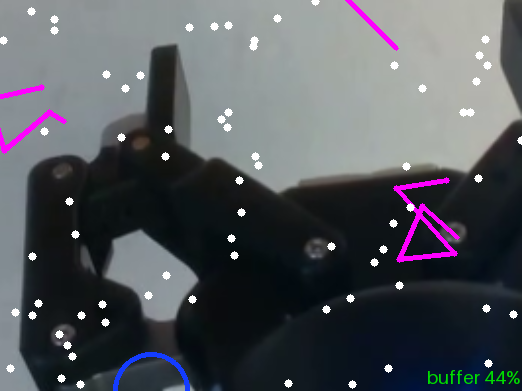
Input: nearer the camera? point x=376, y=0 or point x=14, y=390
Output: point x=376, y=0
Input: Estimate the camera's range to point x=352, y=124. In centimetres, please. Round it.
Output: 51
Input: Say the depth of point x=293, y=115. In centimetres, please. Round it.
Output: 50
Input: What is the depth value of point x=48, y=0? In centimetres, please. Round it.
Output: 44
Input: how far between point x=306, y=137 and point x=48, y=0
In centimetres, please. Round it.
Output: 16
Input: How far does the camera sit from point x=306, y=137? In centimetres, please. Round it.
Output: 52
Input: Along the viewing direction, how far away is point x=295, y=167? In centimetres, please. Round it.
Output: 53
